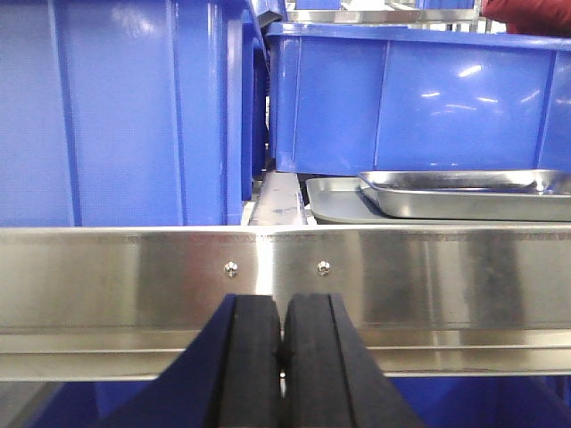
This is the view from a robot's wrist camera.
Pixel (303,259) sits 27 cm from the camera.
Pixel (419,213) sits 37 cm from the camera.
Pixel (425,283) sits 27 cm from the camera.
Pixel (445,363) sits 27 cm from the camera.
Pixel (402,302) sits 27 cm from the camera.
Pixel (55,325) sits 27 cm from the camera.
